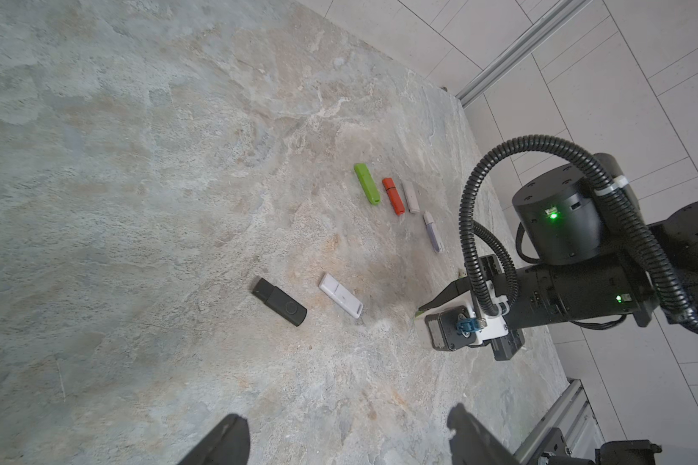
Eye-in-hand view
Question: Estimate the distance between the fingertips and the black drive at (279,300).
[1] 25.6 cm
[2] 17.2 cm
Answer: [2]

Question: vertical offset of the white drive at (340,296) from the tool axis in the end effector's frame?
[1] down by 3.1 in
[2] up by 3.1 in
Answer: [1]

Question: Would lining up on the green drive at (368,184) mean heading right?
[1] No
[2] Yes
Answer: [2]

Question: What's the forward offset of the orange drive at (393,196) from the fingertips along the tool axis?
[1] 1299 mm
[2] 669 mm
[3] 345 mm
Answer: [3]

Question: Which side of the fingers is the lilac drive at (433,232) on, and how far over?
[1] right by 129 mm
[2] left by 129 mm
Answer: [1]

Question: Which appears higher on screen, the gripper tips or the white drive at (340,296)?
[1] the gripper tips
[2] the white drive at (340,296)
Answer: [2]

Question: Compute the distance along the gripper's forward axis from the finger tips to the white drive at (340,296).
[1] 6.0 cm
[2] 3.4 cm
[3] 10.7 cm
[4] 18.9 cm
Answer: [4]

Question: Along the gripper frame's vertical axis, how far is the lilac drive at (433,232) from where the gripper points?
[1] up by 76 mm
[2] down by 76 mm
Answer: [2]

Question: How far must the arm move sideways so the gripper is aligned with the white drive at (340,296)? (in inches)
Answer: left by 0.4 in

